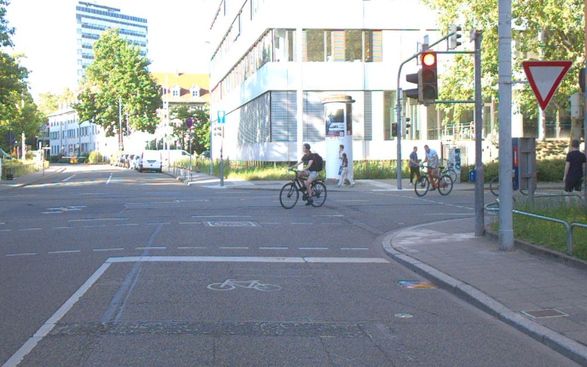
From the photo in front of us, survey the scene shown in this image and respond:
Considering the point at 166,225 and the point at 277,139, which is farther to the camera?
the point at 277,139

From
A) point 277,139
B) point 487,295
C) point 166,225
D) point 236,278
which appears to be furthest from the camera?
point 277,139

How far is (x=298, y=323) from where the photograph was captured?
7110 mm

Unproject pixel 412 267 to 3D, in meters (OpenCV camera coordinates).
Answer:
(1.73, 1.17, 11.08)

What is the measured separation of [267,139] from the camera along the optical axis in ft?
160

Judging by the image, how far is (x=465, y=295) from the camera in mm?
8887

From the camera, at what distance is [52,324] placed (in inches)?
273

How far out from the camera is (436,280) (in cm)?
1001

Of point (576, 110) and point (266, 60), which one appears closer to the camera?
point (576, 110)

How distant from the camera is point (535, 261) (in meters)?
10.5

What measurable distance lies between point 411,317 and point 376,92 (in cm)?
4140

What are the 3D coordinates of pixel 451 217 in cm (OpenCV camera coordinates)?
(383, 79, 1840)

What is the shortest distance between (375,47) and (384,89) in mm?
2631

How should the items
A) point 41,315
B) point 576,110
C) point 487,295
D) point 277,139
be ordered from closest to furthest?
1. point 41,315
2. point 487,295
3. point 576,110
4. point 277,139

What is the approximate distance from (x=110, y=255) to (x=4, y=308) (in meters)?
3.96

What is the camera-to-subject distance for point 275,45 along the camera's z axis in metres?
51.1

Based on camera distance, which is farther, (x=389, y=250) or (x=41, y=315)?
(x=389, y=250)

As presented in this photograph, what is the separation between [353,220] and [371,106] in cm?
3130

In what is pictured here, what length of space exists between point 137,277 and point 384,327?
12.1ft

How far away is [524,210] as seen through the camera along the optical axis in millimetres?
12815

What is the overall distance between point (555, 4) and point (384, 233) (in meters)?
20.5

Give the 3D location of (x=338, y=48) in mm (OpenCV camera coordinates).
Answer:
(2829, -8265, 47715)

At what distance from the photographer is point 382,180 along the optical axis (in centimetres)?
3880
